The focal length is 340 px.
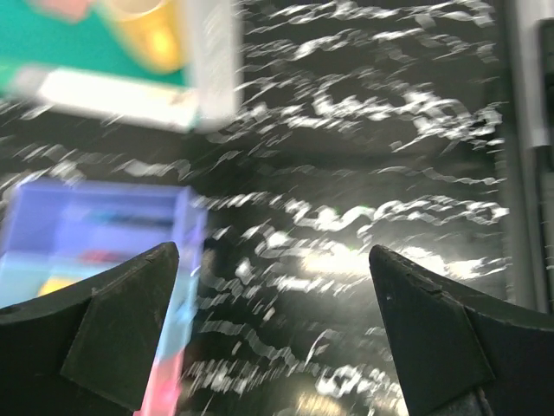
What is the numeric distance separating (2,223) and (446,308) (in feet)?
1.553

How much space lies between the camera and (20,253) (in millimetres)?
325

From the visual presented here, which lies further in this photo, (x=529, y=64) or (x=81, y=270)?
(x=529, y=64)

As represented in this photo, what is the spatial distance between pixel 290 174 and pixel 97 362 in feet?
1.061

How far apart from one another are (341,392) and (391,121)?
1.004 ft

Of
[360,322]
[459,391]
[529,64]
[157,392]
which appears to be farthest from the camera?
[529,64]

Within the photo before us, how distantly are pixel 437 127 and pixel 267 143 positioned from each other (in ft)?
0.667

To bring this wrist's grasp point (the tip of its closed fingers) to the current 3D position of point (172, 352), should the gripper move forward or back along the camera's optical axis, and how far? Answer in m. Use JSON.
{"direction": "forward", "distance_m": 0.169}

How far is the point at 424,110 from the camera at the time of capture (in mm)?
405

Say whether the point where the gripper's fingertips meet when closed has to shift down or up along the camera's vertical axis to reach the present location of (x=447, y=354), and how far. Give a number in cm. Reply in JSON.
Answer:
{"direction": "down", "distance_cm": 1.7}

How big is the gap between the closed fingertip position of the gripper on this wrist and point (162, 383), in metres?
0.227

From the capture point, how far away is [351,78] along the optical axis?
41.7 centimetres

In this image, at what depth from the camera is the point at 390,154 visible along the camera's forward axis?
1.294 ft

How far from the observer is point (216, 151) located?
401 mm

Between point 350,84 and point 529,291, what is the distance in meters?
0.308

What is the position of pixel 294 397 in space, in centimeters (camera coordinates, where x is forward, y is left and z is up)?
(34.0, -1.7, -18.9)

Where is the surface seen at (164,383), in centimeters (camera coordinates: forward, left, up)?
(30.8, 10.4, -15.8)

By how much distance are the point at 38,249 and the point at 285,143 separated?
29.0 cm

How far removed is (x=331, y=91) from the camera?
41.4 centimetres

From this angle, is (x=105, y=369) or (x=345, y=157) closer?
(x=105, y=369)

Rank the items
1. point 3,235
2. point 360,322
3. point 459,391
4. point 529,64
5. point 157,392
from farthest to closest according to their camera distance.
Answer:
1. point 529,64
2. point 3,235
3. point 360,322
4. point 157,392
5. point 459,391

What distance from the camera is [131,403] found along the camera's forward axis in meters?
0.105

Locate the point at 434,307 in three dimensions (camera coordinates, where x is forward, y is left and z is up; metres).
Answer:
(0.092, -0.043, -0.026)

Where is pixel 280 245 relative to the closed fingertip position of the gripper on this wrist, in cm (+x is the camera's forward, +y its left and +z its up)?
(22.5, -0.5, -1.9)

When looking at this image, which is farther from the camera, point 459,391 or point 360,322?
point 360,322

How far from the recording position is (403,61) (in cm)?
42.0

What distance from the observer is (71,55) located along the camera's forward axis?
42.7cm
